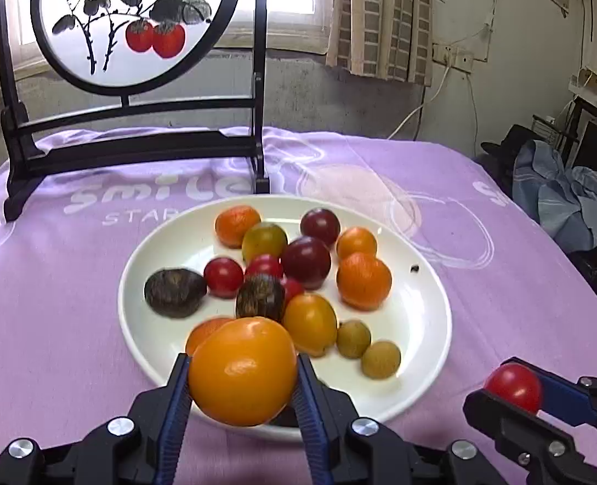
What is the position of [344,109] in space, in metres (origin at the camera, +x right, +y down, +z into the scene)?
(0.165, -0.449, 1.074)

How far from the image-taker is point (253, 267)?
0.259 meters

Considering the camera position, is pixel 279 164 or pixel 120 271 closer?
pixel 120 271

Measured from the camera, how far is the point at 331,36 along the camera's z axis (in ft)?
2.699

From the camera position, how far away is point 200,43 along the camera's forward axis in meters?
0.315

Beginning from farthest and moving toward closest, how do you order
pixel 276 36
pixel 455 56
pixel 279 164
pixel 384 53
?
pixel 455 56 > pixel 276 36 > pixel 384 53 > pixel 279 164

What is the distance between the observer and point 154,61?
33.1 cm

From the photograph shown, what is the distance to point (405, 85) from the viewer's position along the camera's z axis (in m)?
1.038

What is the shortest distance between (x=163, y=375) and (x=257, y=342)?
0.343ft

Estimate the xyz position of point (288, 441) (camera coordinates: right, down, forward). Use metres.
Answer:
(-0.003, 0.119, 0.178)

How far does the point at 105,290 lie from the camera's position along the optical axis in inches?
9.86

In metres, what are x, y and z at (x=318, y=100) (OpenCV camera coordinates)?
(0.078, -0.467, 1.040)

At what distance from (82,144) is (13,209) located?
0.131 m

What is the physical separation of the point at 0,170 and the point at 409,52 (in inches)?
41.10

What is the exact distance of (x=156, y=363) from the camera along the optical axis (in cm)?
18.0

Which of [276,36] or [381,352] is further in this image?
[276,36]

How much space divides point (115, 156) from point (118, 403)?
0.342m

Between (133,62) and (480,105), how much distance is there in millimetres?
1256

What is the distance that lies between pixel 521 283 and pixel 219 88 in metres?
0.950

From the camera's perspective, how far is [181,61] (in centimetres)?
32.8

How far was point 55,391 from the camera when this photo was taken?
170mm

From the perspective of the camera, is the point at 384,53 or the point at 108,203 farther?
the point at 384,53

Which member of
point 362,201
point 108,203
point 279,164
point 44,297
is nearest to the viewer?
point 44,297
